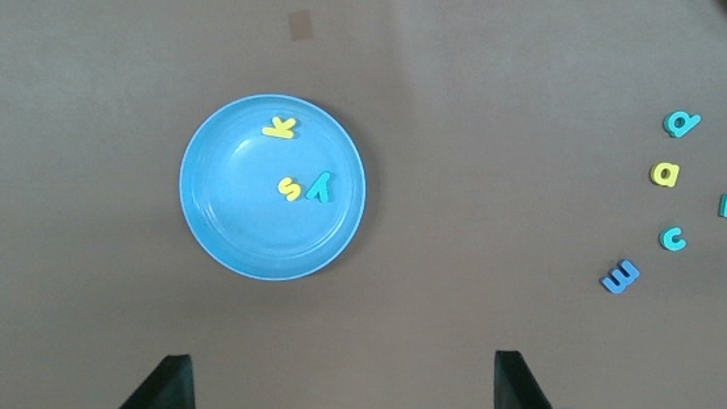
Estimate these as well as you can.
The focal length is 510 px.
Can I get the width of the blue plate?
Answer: Approx. 198 mm
